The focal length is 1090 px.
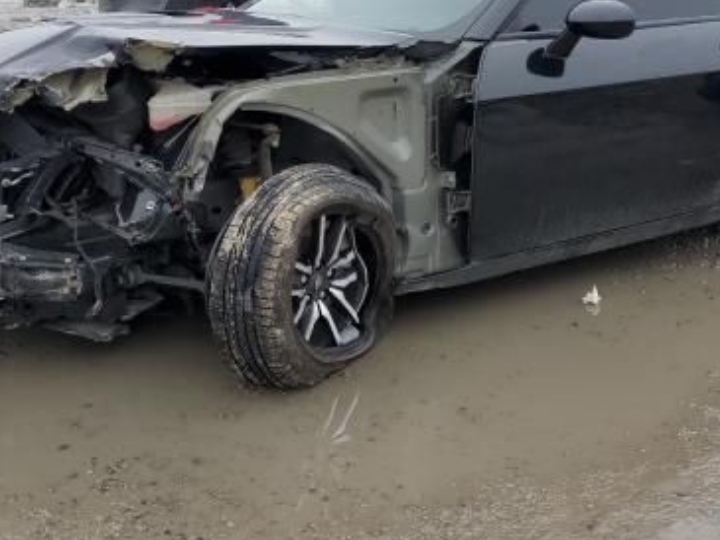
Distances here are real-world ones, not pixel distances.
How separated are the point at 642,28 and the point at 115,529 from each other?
2756 millimetres

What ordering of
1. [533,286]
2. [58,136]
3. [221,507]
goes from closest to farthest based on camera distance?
[221,507], [58,136], [533,286]

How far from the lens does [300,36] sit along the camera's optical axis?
12.1 ft

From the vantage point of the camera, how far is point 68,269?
132 inches

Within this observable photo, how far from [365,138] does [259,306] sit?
0.72m

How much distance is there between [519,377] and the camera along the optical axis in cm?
378

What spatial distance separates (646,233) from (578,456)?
4.86ft

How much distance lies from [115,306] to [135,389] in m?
0.32

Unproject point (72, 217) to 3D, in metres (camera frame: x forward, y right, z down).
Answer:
(3.49, -0.92, -0.17)

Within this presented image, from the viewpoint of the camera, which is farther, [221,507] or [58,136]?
[58,136]

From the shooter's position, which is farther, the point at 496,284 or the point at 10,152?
the point at 496,284

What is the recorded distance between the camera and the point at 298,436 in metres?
3.37

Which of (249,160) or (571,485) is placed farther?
(249,160)

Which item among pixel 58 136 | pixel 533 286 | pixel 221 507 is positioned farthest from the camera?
pixel 533 286

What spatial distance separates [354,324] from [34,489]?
117 cm

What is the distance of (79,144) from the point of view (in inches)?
138

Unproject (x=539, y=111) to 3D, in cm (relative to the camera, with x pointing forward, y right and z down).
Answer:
(388, 65, -57)

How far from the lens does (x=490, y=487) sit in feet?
10.1

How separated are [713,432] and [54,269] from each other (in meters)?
2.10

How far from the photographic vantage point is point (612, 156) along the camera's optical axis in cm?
415

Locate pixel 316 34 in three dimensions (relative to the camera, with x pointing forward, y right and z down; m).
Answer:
(3.78, -0.15, -0.83)

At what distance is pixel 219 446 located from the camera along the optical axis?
10.9ft

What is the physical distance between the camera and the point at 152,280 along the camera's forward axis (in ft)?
11.7
